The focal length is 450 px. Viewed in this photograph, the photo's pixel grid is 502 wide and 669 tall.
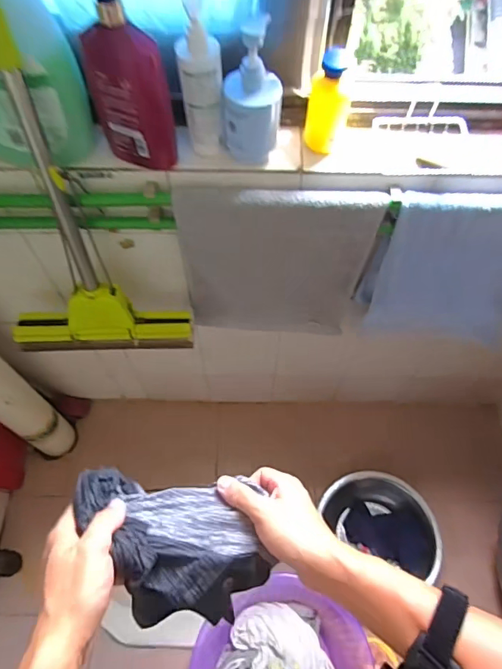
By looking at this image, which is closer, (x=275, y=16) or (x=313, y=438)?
(x=275, y=16)

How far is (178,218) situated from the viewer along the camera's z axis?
2.310 ft

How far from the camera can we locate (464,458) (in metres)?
1.412

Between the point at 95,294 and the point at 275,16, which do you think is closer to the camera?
the point at 275,16

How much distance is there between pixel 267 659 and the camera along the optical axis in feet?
3.476

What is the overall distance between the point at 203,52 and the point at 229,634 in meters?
1.236

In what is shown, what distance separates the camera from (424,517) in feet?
4.081

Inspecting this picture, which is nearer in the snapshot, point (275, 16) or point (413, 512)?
point (275, 16)

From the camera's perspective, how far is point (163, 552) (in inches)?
15.40

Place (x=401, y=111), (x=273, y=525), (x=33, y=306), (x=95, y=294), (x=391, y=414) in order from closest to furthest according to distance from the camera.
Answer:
(x=273, y=525)
(x=401, y=111)
(x=95, y=294)
(x=33, y=306)
(x=391, y=414)

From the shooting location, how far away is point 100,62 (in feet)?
1.741

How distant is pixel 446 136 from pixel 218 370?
81.9 centimetres

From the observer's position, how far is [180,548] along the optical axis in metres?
0.402

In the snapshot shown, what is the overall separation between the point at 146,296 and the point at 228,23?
628mm

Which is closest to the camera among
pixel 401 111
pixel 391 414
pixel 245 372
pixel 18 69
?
pixel 18 69

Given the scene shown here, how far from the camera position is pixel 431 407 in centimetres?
143.8

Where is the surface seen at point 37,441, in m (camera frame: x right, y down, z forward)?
(-0.589, 0.295, 1.242)

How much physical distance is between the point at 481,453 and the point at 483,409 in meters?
0.139

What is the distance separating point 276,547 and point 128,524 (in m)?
0.135

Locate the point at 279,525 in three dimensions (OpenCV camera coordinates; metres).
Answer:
(0.025, 0.172, 0.405)

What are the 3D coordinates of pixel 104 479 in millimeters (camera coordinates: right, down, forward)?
(-141, 139, 432)

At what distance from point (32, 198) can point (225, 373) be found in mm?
692

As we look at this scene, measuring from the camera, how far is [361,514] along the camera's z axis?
4.268ft
